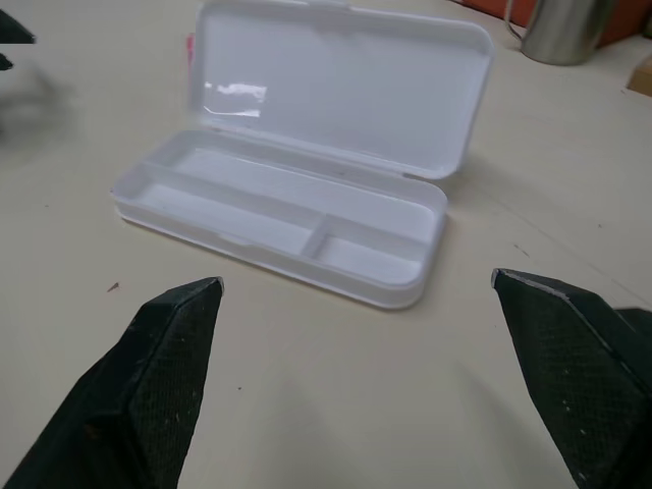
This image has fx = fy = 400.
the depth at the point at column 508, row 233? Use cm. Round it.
23 cm
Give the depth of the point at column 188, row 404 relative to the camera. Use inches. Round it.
3 in
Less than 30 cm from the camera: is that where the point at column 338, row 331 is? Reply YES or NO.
YES
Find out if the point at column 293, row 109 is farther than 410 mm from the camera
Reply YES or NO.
NO
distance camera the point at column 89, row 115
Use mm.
332 mm
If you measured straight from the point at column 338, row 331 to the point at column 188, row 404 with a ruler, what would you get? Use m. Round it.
0.12 m
